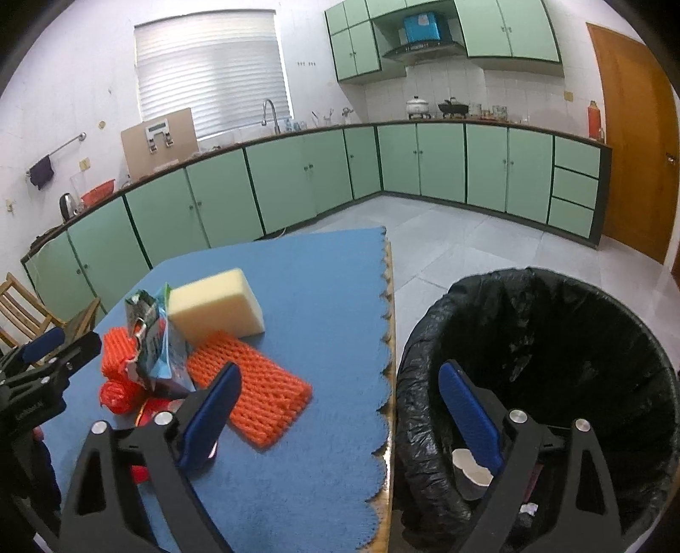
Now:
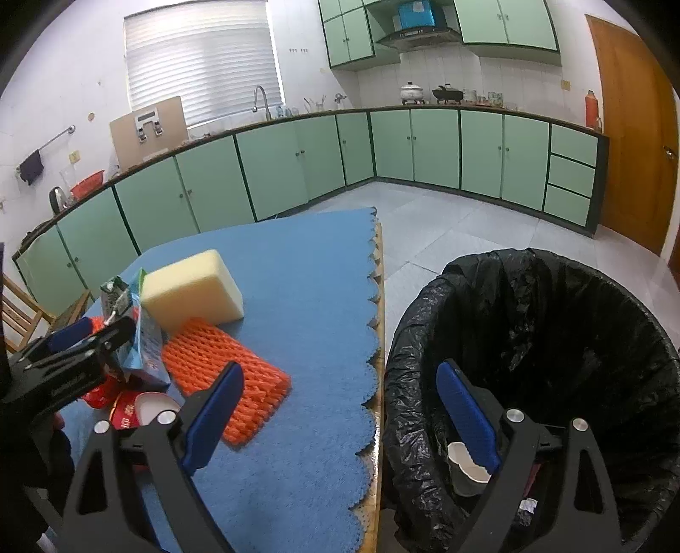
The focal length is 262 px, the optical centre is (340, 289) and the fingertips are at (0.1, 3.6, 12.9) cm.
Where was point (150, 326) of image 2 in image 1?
[176, 339]
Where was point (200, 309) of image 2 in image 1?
[224, 323]
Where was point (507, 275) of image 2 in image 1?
[508, 293]
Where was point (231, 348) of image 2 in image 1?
[256, 360]
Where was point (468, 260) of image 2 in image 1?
[472, 280]
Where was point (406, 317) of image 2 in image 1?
[415, 333]
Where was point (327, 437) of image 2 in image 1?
[345, 440]
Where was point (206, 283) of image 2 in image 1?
[231, 300]
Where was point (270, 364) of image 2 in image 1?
[293, 374]
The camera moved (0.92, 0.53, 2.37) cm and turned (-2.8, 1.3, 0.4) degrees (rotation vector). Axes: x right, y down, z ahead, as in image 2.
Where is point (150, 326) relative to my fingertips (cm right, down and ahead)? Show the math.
Match in image 1: (176, 339)
Lens distortion: too large to triangulate
Depth ≈ 20.4 cm
Right of the camera ≈ -18.5 cm
Down from the camera ≈ 3.6 cm
From the fingertips = (right, down, depth) - fingertips = (-18.5, 3.6, 20.4) - (0.1, 3.6, 12.9) = (-18.6, 0.0, 7.5) cm
Would the fingertips close on that exact spot? no
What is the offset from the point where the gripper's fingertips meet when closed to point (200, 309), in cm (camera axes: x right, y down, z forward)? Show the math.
Match in image 1: (224, 323)
Lens distortion: too large to triangulate
Depth ≈ 23.2 cm
Right of the camera ≈ -13.9 cm
Down from the camera ≈ 2.0 cm
From the fingertips = (right, down, depth) - fingertips = (-13.9, 2.0, 23.2) - (0.1, 3.6, 12.9) = (-14.0, -1.6, 10.3) cm
Would the fingertips close on that exact spot? no
